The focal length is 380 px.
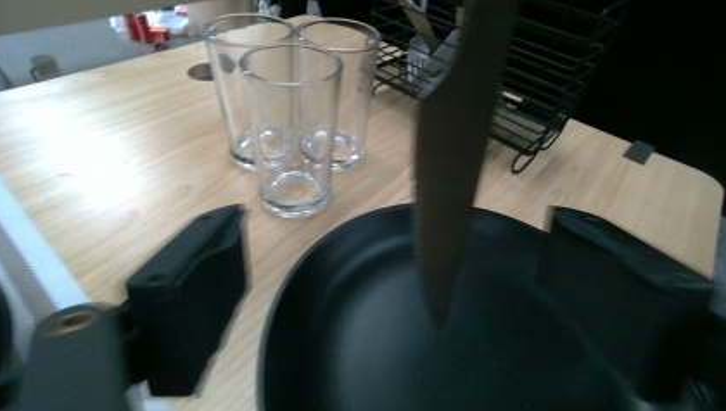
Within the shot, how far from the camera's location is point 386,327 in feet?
0.715

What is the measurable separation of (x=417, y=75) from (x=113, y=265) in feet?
1.071

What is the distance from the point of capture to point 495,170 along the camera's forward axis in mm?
358

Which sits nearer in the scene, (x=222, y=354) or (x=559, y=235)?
(x=559, y=235)

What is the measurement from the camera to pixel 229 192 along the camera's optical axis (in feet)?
0.981

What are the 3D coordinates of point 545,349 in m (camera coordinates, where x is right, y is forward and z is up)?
(0.104, 0.214, -0.083)

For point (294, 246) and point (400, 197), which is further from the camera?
point (400, 197)

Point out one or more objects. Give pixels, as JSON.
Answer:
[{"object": "knife", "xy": [458, 128]}]

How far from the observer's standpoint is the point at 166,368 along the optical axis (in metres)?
0.067

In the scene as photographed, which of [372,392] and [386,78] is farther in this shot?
[386,78]

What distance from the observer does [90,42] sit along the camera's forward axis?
193.4 centimetres

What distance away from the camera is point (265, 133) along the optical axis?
0.237m

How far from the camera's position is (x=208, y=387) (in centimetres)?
19.4

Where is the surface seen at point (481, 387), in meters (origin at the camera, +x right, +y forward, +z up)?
(0.063, 0.200, -0.098)

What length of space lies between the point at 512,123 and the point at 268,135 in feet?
0.881

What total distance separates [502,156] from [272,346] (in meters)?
0.295

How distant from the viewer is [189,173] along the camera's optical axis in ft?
1.021

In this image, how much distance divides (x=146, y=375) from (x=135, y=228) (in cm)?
23.3
